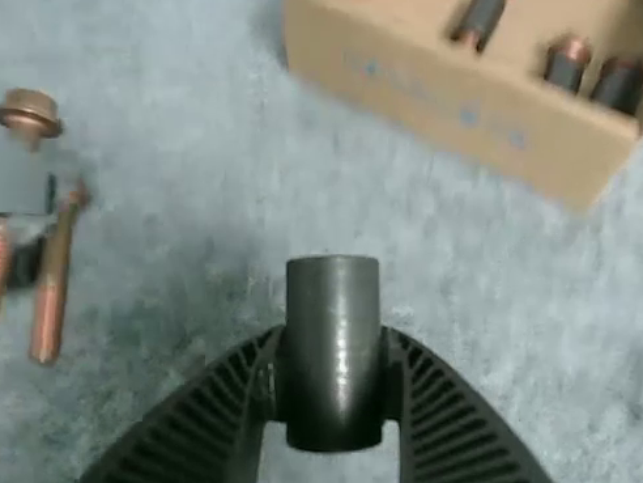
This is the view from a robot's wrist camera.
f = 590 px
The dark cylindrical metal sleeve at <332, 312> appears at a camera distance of 111 mm.
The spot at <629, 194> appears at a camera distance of 246 mm.
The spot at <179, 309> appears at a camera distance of 222 mm.
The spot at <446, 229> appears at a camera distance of 238 mm.
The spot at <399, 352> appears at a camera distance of 116 mm.
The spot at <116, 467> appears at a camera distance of 82 mm.
